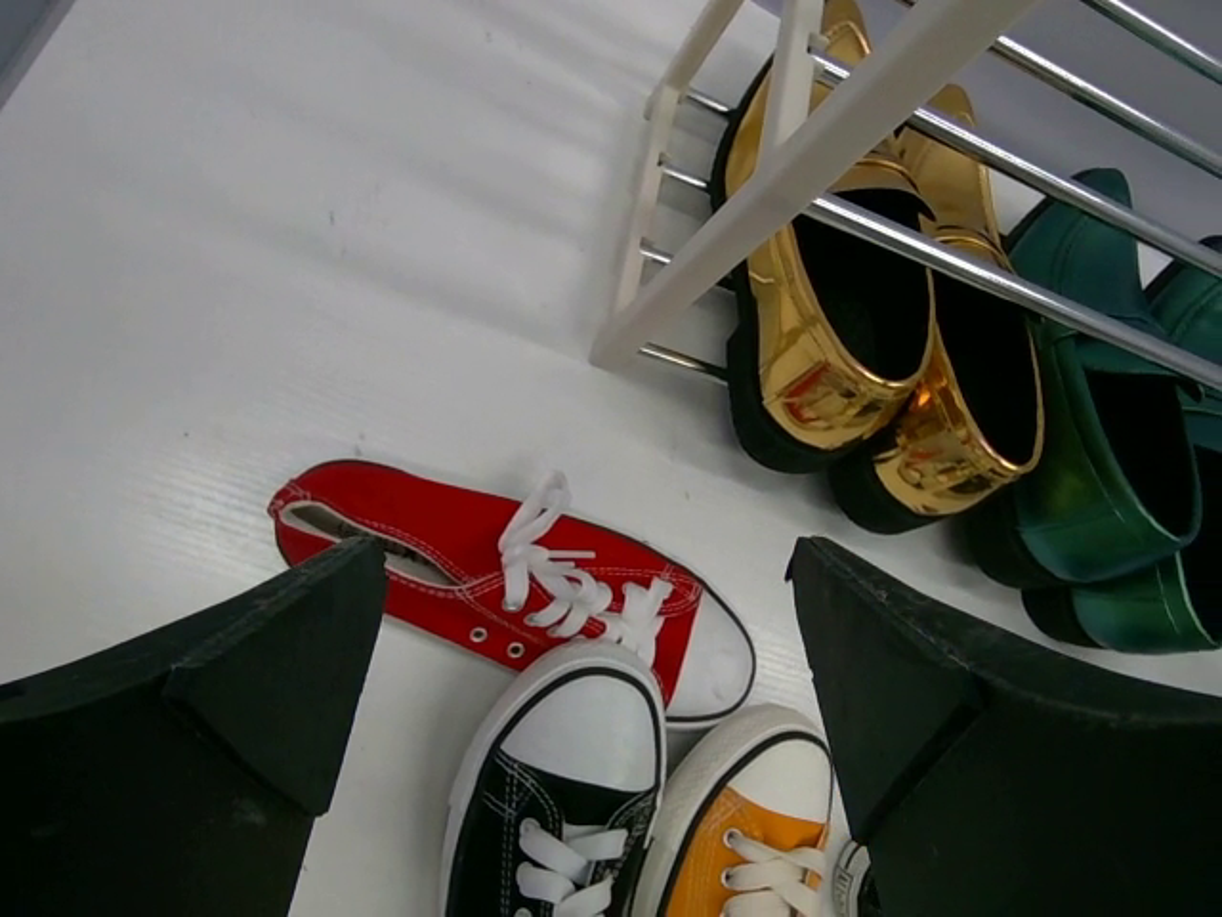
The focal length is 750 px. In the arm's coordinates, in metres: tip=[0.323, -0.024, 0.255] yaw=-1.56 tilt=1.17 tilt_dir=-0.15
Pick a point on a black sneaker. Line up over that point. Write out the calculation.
Black sneaker: pixel (554, 801)
Going straight down, the gripper lands at: (447, 613)
Gap right in the picture ~ 0.046 m
Gap up in the picture ~ -0.078 m
Picture right, in the arm's axes = (cos(yaw), sin(yaw)) = (cos(-1.56), sin(-1.56)) = (0.011, -1.000)
Picture up, in the arm's axes = (-sin(yaw), cos(yaw)) = (1.000, 0.011)
Move = gap right * picture right + gap up * picture up = 0.046 * (0.011, -1.000) + (-0.078) * (1.000, 0.011) = (-0.077, -0.047) m
Goal = tip + move = (0.323, -0.024) + (-0.077, -0.047) = (0.246, -0.071) m
Length of the move = sqrt((-0.077)**2 + (-0.047)**2) = 0.090 m
Lined up before the move (within 0.02 m)? 0.090 >= 0.02, so no
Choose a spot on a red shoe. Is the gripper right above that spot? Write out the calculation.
Red shoe: pixel (485, 572)
Going straight down, the gripper lands at: (447, 613)
Gap right in the picture ~ 0.015 m
Gap up in the picture ~ 0.017 m
Picture right, in the arm's axes = (cos(yaw), sin(yaw)) = (cos(-1.56), sin(-1.56)) = (0.011, -1.000)
Picture up, in the arm's axes = (-sin(yaw), cos(yaw)) = (1.000, 0.011)
Move = gap right * picture right + gap up * picture up = 0.015 * (0.011, -1.000) + 0.017 * (1.000, 0.011) = (0.017, -0.015) m
Goal = tip + move = (0.323, -0.024) + (0.017, -0.015) = (0.340, -0.039) m
Length of the move = sqrt(0.017**2 + (-0.015)**2) = 0.023 m
Lined up (within 0.02 m)? 0.023 >= 0.02, so no
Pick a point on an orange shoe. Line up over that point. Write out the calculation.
Orange shoe: pixel (739, 835)
Going straight down, the gripper lands at: (447, 613)
Gap right in the picture ~ 0.138 m
Gap up in the picture ~ -0.100 m
Picture right, in the arm's axes = (cos(yaw), sin(yaw)) = (cos(-1.56), sin(-1.56)) = (0.011, -1.000)
Picture up, in the arm's axes = (-sin(yaw), cos(yaw)) = (1.000, 0.011)
Move = gap right * picture right + gap up * picture up = 0.138 * (0.011, -1.000) + (-0.100) * (1.000, 0.011) = (-0.098, -0.139) m
Goal = tip + move = (0.323, -0.024) + (-0.098, -0.139) = (0.225, -0.163) m
Length of the move = sqrt((-0.098)**2 + (-0.139)**2) = 0.170 m
Lined up before the move (within 0.02 m)? 0.170 >= 0.02, so no
